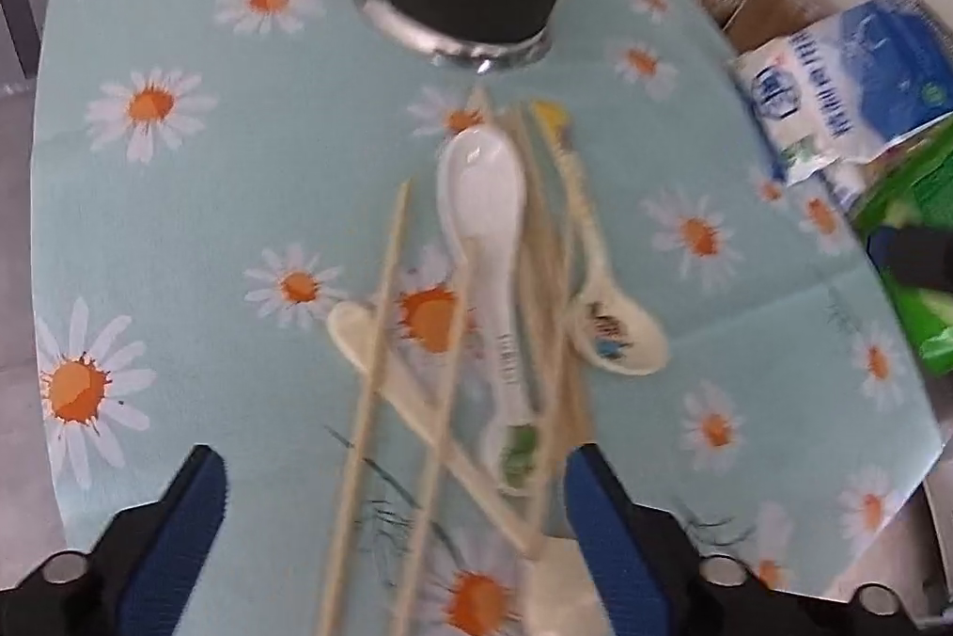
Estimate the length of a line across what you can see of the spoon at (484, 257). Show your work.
Physical size ≈ 13.6 cm
Endpoints: (477, 125), (496, 476)
Apparent size = √((496 − 477)² + (476 − 125)²) = 352 px
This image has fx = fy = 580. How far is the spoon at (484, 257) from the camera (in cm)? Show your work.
Distance = focal length × physical size / apparent size = 580 × 13.6 / 352 = 22.4 cm
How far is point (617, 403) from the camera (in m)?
0.223
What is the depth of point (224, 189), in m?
0.229
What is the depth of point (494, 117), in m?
0.278
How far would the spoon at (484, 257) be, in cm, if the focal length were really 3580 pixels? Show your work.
Distance = focal length × physical size / apparent size = 3580 × 13.6 / 352 = 138.3 cm
